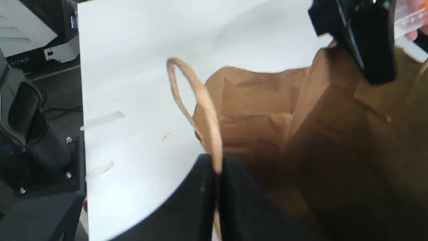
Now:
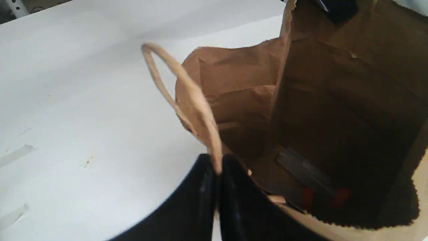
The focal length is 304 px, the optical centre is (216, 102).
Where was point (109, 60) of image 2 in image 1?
[193, 48]
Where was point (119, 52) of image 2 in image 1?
[202, 41]
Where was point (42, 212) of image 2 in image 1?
[125, 170]
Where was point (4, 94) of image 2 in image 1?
[104, 63]
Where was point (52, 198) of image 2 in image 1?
[133, 160]
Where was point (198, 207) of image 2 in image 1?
on the gripper
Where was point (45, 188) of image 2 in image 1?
[129, 151]
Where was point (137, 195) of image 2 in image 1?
hidden
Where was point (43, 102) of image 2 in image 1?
[134, 76]
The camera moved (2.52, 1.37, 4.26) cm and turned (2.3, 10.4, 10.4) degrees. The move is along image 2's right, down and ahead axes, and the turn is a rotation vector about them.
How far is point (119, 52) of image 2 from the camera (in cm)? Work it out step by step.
Match in image 1: (202, 41)
Lens distortion: small
Corrected for the turn = (202, 41) rotated by (-2.3, -10.4, -10.4) degrees = (136, 61)
Disparity in x = 136 - 119 = 17 px
Pixels from centre = 136 - 216 = -80 px
Depth = (focal length * move right - pixels from centre * move ahead) / disparity = (304 * 2.52 - (-80) * 4.26) / 17 = (766.08 - (-340.8)) / 17 = 1106.88 / 17 = 65.1 cm
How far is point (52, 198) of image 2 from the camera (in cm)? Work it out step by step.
Match in image 1: (133, 160)
Lens distortion: small
Corrected for the turn = (133, 160) rotated by (-2.3, -10.4, -10.4) degrees = (83, 197)
Disparity in x = 83 - 52 = 31 px
Pixels from centre = 83 - 216 = -133 px
Depth = (focal length * move right - pixels from centre * move ahead) / disparity = (304 * 2.52 - (-133) * 4.26) / 31 = (766.08 - (-566.58)) / 31 = 1332.66 / 31 = 43.0 cm
